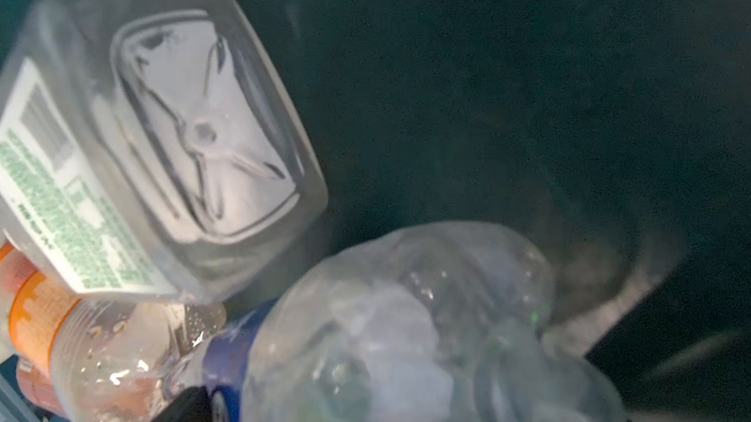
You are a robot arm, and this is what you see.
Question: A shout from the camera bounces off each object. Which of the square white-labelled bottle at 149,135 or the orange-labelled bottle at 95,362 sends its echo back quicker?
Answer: the square white-labelled bottle

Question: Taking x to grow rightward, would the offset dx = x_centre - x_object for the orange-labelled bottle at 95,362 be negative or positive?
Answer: positive

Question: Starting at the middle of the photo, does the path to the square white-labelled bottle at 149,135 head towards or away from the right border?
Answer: away from

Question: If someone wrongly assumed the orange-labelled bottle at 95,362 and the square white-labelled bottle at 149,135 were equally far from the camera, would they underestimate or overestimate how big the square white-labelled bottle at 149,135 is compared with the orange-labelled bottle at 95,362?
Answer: overestimate

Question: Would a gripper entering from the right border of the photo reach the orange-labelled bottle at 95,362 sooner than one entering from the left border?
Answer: no

